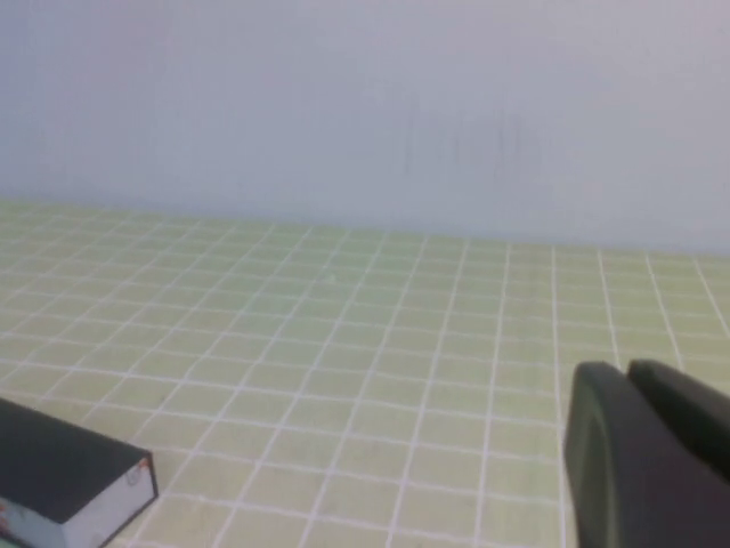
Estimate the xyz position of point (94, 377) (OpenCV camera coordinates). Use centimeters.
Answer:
(-22.8, 7.5, 59.1)

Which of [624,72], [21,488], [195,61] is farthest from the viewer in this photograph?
[195,61]

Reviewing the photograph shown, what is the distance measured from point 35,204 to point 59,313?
14.82 inches

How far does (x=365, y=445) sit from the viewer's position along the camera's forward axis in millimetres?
492

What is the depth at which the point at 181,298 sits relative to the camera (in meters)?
0.722

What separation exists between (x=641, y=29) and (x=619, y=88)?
5.9cm

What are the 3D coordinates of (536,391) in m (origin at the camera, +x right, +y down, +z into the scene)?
(0.138, 0.081, 0.552)

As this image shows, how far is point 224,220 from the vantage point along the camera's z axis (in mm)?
929

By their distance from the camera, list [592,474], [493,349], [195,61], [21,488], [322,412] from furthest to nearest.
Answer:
[195,61] > [493,349] > [322,412] > [21,488] > [592,474]

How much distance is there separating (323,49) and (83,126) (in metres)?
0.353

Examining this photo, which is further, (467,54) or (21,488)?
(467,54)

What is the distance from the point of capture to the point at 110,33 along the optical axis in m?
0.849

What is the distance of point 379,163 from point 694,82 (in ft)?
1.127

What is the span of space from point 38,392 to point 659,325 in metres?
0.549

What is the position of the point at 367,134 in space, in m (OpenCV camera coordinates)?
(0.006, -0.182, 0.817)

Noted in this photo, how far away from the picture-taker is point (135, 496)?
43.1 cm

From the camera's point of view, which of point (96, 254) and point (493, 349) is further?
point (96, 254)

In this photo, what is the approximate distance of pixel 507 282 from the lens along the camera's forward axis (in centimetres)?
73.6

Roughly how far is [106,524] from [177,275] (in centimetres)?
40.1

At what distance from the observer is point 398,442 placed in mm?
495

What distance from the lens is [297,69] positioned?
0.806 metres

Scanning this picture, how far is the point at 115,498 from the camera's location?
41.4 cm

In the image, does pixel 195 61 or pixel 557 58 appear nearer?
pixel 557 58
